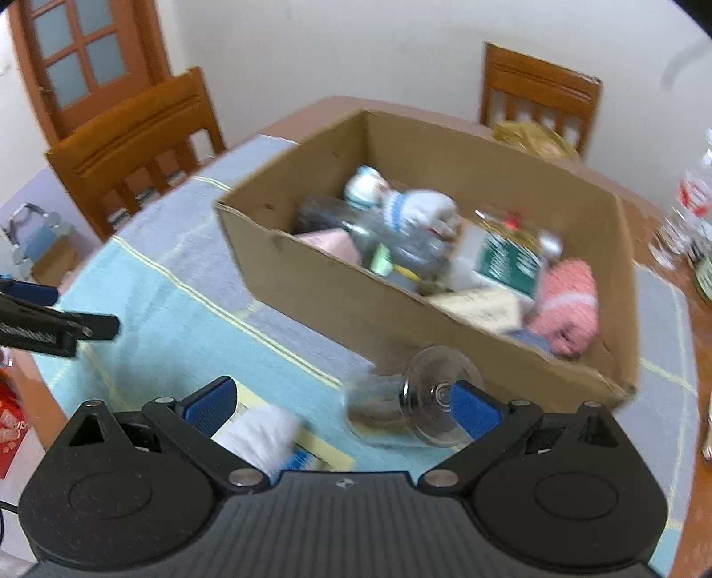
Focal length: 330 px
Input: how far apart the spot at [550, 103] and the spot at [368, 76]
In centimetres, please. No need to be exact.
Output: 67 cm
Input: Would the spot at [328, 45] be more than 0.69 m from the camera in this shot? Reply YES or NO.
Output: YES
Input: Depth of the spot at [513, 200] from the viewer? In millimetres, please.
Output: 300 mm
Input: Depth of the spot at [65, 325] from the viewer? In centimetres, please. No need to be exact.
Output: 13 cm
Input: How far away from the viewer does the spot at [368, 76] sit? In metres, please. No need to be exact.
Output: 1.04 m
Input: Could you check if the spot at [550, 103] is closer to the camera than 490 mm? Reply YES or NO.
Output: NO
